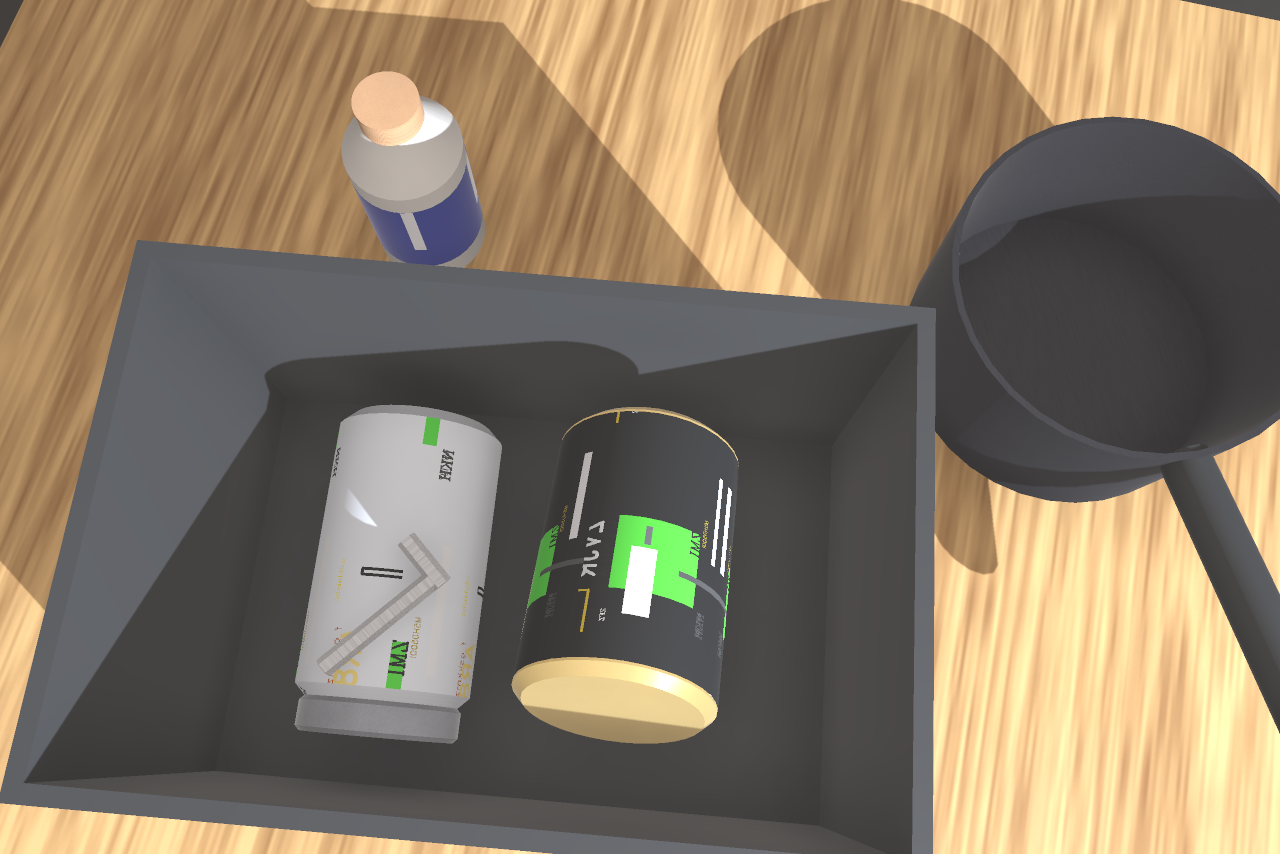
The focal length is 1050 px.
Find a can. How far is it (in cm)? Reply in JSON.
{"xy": [631, 580], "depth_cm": 36.3}
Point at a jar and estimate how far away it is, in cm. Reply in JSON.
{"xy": [367, 568], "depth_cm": 45.2}
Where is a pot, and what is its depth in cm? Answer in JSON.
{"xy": [1119, 336], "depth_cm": 57.0}
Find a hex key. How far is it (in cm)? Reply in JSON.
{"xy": [392, 608], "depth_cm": 44.1}
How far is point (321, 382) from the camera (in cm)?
52.2
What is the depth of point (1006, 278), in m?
0.579
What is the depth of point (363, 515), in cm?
46.0
